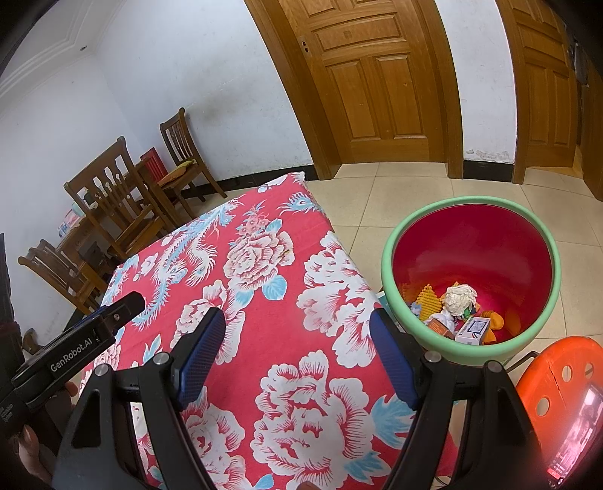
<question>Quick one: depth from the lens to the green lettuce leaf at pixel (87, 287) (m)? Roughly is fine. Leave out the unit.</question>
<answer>not in the image</answer>
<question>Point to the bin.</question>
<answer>(388, 264)</answer>
